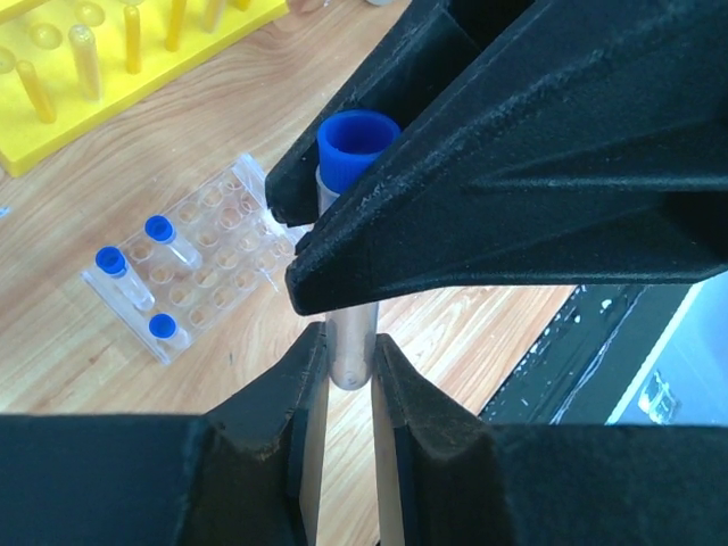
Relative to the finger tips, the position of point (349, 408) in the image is lower.
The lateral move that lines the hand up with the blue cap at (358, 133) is 0.2 centimeters to the right.
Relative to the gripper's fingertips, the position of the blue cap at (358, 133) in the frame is higher.
